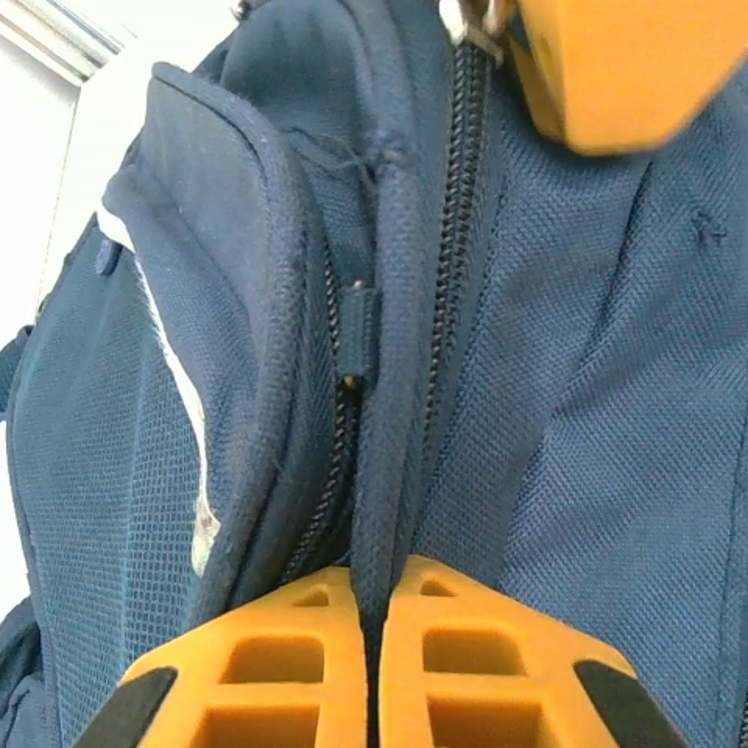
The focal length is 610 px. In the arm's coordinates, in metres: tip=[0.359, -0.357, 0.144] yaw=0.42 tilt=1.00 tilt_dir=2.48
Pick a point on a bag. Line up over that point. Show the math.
Bag: at (359, 326)
Where the gripper would land: (369, 591)
Error right in the image: about 0.016 m
Error up in the image: about 0.032 m
Image right, in the arm's axes = (cos(yaw), sin(yaw)) = (cos(0.42), sin(0.42)) = (0.913, 0.408)
Image up, in the arm's axes = (-sin(yaw), cos(yaw)) = (-0.408, 0.913)
Move = error right * image right + error up * image up = 0.016 * (0.913, 0.408) + 0.032 * (-0.408, 0.913) = (0.002, 0.036) m
Goal = tip + move = (0.359, -0.357) + (0.002, 0.036) = (0.361, -0.321) m
Distance to move = sqrt(0.002^2 + 0.036^2) = 0.036 m
Lined up before the move (within 0.02 m)? 0.036 >= 0.02, so no
